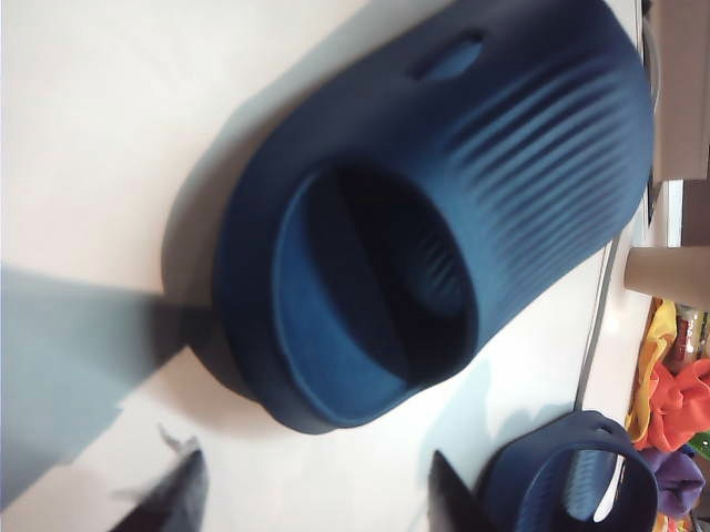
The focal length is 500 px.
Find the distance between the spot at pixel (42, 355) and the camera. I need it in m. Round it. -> 0.11 m, roughly.
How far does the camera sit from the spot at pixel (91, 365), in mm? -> Approximately 114 mm.
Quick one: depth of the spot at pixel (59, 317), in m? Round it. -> 0.11 m from the camera.
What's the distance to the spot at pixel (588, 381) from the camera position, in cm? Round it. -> Its depth is about 54 cm.
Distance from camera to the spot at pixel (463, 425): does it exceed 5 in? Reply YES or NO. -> YES.
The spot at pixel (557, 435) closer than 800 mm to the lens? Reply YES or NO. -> YES.
